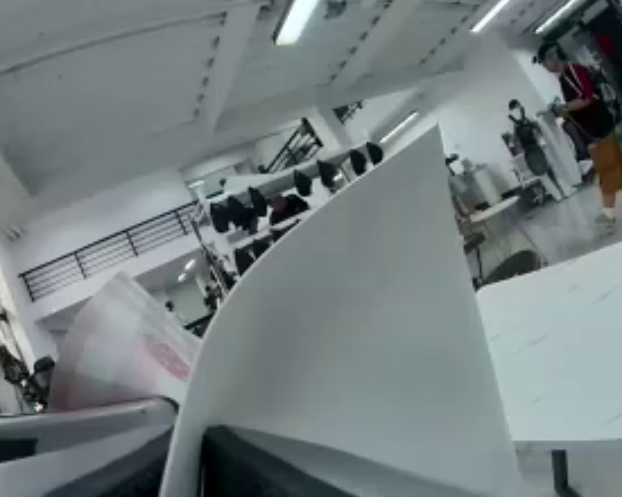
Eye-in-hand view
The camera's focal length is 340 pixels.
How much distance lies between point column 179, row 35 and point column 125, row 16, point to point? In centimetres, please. approximately 49.1 cm
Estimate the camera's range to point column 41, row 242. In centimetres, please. approximately 442.7 cm
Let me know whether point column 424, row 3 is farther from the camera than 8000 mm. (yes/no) no
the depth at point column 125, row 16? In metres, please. approximately 1.684 m
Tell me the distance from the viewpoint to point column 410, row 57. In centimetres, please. approximately 476.9 cm
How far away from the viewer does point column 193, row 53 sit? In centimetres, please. approximately 239.0 cm
